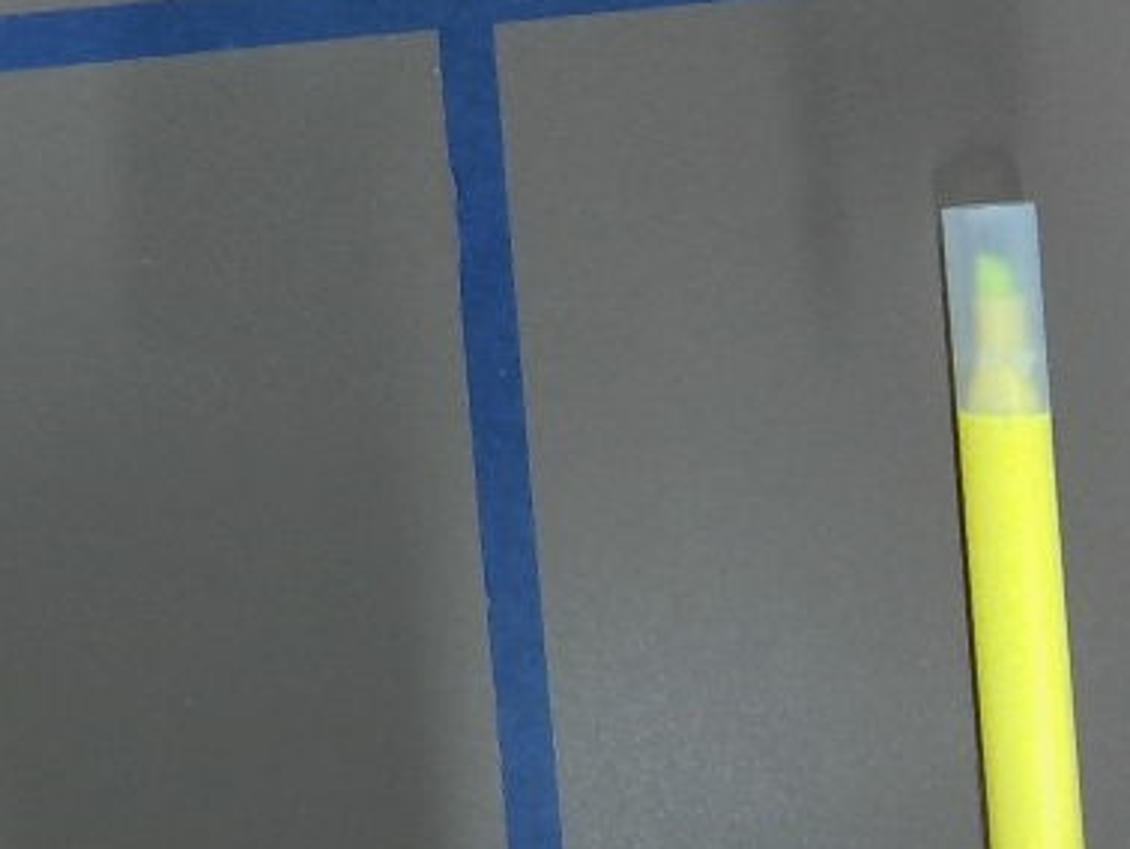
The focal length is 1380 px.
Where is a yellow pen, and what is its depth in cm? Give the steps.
Location: (993, 276)
Edges: (968, 584), (1061, 577)
Apparent size = sqrt((1061 - 968)^2 + (584 - 577)^2) = 93 px
Actual size ≈ 1.5 cm
Distance = focal length * actual size / apparent size = 1380 * 1.5 / 93 = 22.3 cm
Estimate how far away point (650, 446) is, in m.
0.250
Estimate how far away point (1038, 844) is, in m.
0.241
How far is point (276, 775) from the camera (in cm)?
25.8
